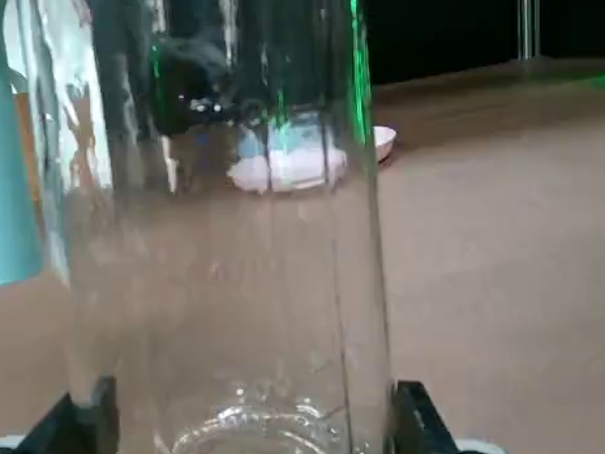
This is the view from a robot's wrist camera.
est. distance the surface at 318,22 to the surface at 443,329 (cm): 15.5
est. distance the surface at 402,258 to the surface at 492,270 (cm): 5.2
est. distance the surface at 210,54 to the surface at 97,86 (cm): 2.7
